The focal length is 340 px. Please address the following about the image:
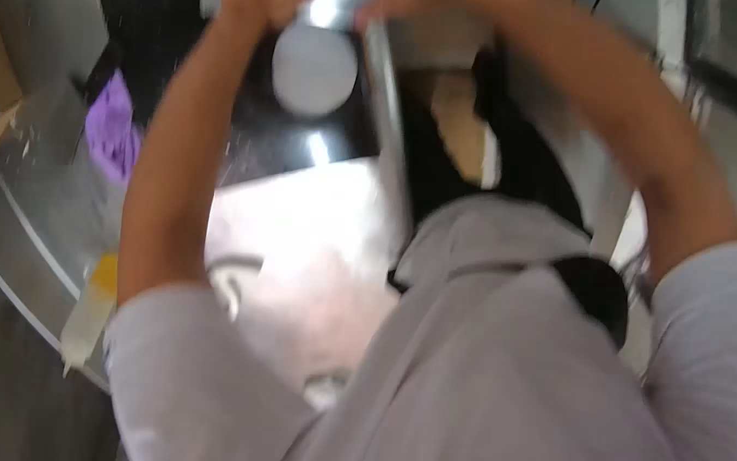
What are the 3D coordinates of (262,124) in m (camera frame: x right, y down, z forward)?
(-0.133, -0.134, 0.391)

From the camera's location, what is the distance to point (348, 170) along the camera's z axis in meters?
0.52

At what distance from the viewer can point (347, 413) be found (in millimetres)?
187

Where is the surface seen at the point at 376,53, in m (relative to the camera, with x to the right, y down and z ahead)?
(0.009, -0.213, 0.364)

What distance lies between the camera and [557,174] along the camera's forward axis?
0.63 m

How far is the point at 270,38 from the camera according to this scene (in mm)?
327

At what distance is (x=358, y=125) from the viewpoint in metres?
0.41

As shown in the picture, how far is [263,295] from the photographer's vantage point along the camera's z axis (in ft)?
2.01

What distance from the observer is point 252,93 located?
14.20 inches

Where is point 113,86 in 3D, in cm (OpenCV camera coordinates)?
(-35.1, -20.2, 33.0)

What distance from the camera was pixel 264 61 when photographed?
1.109 feet

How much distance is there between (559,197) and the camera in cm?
59.2
